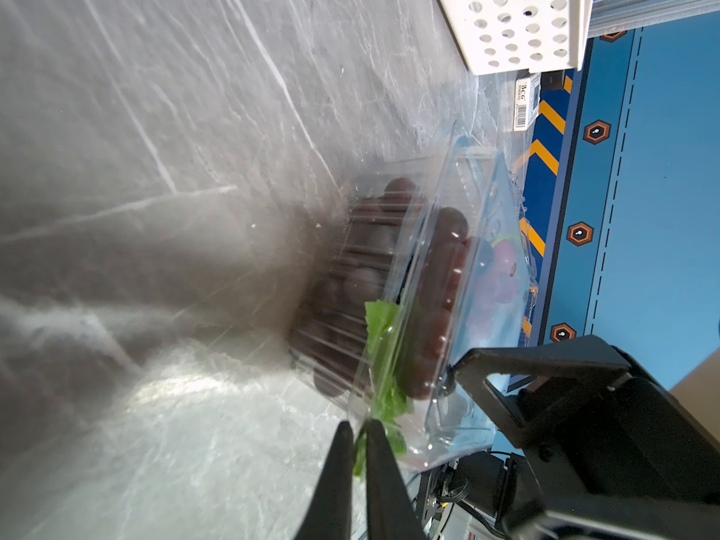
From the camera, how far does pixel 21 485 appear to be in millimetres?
74

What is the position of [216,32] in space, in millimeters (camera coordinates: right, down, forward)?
(-45, -70, 94)

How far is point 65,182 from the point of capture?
72 mm

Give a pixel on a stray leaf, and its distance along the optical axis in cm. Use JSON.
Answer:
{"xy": [380, 326], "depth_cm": 11.1}

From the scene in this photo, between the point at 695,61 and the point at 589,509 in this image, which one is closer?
the point at 589,509

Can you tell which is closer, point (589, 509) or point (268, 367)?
point (589, 509)

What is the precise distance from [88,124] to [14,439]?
0.237 feet

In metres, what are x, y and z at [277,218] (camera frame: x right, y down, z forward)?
(-0.034, -0.020, 0.124)

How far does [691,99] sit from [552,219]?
278 mm

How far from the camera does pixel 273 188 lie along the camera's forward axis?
0.120m

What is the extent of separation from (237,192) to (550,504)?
0.132 meters

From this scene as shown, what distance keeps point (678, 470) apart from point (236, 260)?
0.601ft

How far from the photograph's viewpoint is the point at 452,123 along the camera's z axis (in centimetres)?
24.2

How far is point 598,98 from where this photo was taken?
60.0cm

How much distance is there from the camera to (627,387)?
5.47 inches

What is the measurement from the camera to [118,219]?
8.1 cm

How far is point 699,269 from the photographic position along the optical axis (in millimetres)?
510
